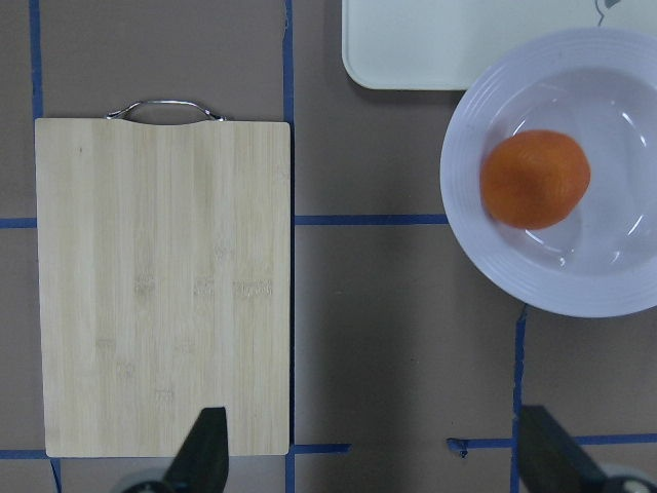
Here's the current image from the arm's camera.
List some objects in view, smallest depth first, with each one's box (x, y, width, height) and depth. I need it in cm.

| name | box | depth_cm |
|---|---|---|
| orange fruit | [480, 129, 110, 100] | 39.3 |
| white plate | [440, 28, 217, 289] | 43.7 |
| wooden cutting board | [36, 118, 255, 339] | 45.2 |
| white tray | [342, 0, 315, 90] | 46.1 |

